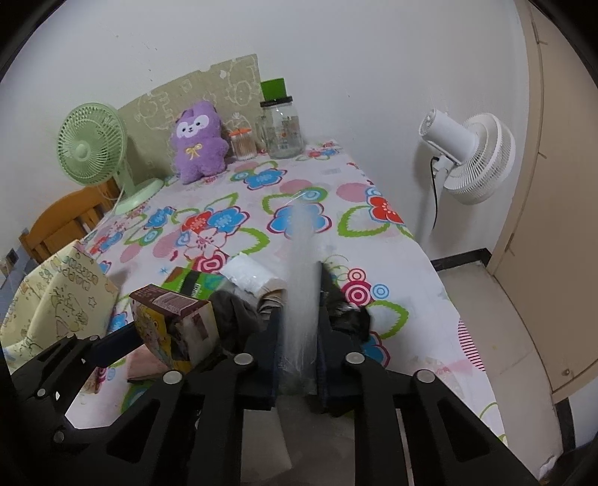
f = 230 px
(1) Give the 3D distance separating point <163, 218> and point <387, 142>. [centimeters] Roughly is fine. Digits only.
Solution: 64
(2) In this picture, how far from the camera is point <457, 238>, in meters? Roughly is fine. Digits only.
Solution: 0.90
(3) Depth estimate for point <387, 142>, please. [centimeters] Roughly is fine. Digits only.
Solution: 61
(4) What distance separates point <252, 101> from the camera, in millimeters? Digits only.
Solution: 508
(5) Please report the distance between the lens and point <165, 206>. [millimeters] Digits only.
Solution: 421
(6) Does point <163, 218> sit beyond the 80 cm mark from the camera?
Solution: no
